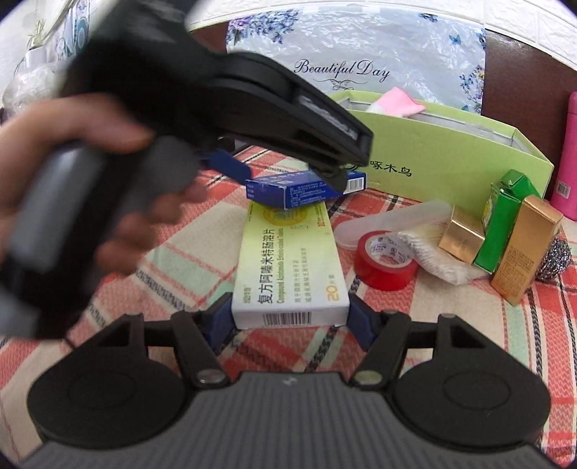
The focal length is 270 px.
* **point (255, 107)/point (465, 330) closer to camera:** point (465, 330)
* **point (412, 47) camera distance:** 30.3 cm
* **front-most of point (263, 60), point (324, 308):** point (263, 60)
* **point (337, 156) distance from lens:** 12.6 cm
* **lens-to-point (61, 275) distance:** 6.9 cm
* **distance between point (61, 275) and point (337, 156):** 13.1 cm
